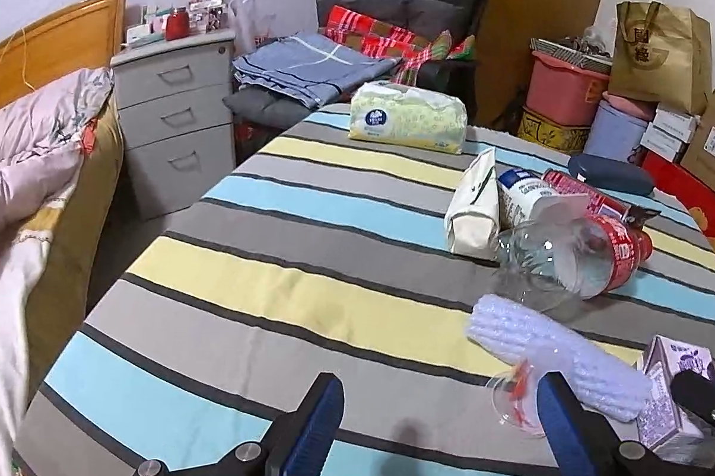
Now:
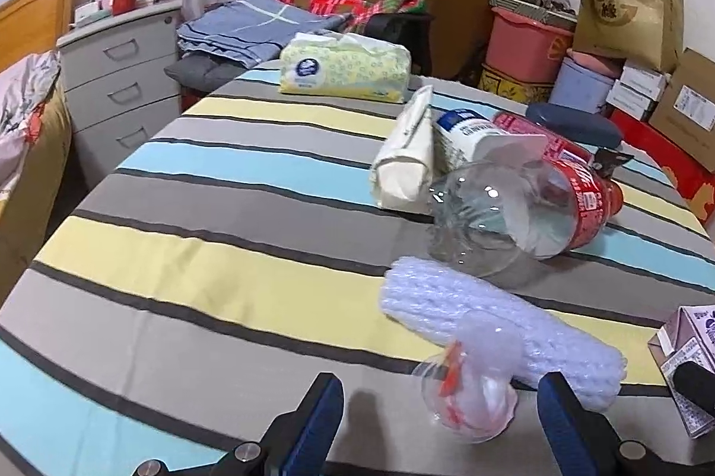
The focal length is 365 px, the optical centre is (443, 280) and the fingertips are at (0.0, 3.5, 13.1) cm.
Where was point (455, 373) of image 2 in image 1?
[522, 383]
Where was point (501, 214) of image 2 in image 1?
[553, 262]
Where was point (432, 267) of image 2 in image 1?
[507, 304]
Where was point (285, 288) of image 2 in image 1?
[380, 315]
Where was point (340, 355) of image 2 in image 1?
[429, 370]
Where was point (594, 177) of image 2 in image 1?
[627, 230]
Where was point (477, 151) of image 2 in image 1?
[534, 209]
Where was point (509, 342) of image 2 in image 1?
[561, 363]
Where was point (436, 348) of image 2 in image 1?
[507, 366]
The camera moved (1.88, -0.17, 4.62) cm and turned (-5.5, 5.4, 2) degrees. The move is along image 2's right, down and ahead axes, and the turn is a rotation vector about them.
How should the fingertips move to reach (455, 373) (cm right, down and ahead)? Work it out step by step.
Match in image 1: (522, 383)
Lens distortion: too large to triangulate
Depth by eye: about 13.2 cm
Right of the camera = (x - centre x) * depth / focal length = (455 - 443) * 13.2 / 365 = 0.4 cm
Down from the camera = (y - centre y) * depth / focal length = (373 - 280) * 13.2 / 365 = 3.4 cm
From the fingertips = (right, down, depth) - fingertips = (0.4, 3.4, 13.2) - (0.0, 3.5, 13.1) = (0.4, -0.1, 0.1) cm
Between the fingers? yes
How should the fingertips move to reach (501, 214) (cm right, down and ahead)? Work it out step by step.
Match in image 1: (553, 262)
Lens distortion: too large to triangulate
Depth by eye: about 16.9 cm
Right of the camera = (x - centre x) * depth / focal length = (501 - 443) * 16.9 / 365 = 2.7 cm
Down from the camera = (y - centre y) * depth / focal length = (214 - 280) * 16.9 / 365 = -3.1 cm
From the fingertips = (right, down, depth) - fingertips = (2.7, -3.1, 16.9) - (0.0, 3.5, 13.1) = (2.7, -6.6, 3.8) cm
Between the fingers? no
